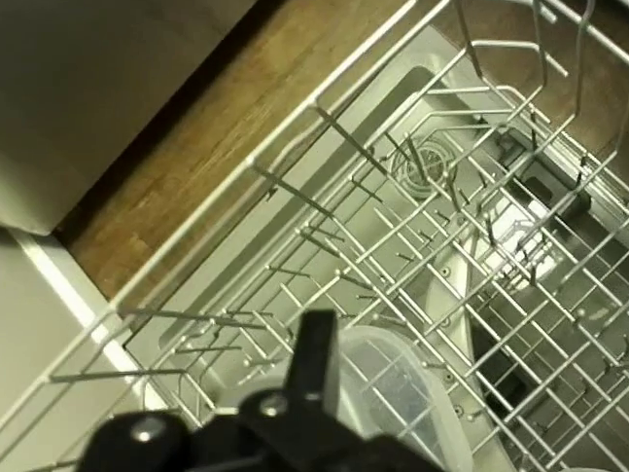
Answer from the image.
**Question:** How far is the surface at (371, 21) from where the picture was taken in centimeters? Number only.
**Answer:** 115.5

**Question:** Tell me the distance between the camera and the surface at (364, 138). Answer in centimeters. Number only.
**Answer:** 92.6

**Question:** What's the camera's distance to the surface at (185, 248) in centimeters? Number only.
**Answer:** 119.3

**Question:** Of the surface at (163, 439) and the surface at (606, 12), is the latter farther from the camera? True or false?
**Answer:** True

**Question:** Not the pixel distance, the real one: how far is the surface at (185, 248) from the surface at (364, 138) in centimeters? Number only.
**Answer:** 40.9

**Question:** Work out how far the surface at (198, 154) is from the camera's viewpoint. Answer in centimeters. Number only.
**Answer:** 121.8

